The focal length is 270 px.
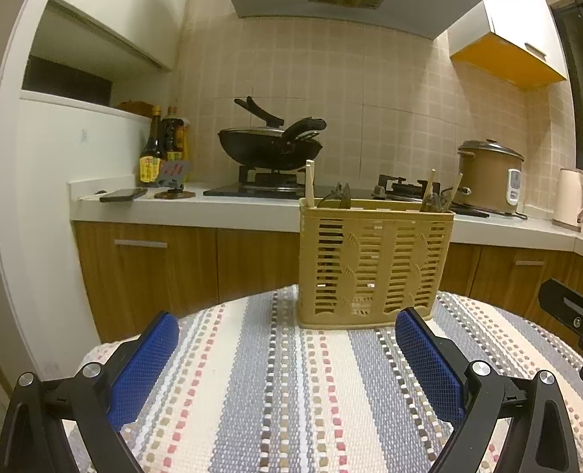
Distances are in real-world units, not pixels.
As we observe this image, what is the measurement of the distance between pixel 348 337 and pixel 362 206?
0.17 m

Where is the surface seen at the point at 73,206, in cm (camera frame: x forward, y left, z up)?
(50.3, 52.8, 7.3)

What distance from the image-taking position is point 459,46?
810mm

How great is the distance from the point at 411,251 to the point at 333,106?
0.89 m

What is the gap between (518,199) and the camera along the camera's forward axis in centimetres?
71.1

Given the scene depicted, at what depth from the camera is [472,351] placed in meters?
0.25

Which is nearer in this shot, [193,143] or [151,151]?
[151,151]

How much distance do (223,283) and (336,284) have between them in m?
0.33

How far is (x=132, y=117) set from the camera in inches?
28.77

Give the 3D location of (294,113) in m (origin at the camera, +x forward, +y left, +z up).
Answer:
(1.010, -0.012, 0.490)

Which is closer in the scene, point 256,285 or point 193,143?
point 256,285

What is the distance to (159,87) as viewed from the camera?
3.123 ft

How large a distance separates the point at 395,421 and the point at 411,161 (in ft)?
3.53

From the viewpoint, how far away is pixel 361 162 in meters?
1.05

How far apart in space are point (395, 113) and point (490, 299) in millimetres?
809

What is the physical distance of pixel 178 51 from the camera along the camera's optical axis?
36.61 inches

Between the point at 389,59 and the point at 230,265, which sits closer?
the point at 230,265

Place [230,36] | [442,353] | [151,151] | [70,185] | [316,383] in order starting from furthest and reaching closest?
[230,36] > [151,151] > [70,185] > [316,383] > [442,353]

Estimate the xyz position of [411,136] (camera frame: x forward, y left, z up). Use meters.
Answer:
(1.020, -0.508, 0.422)

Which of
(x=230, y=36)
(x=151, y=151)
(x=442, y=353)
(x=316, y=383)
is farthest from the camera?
(x=230, y=36)

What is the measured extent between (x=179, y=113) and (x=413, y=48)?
1075 mm

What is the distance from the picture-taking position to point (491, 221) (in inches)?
21.49

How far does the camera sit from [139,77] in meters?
0.93
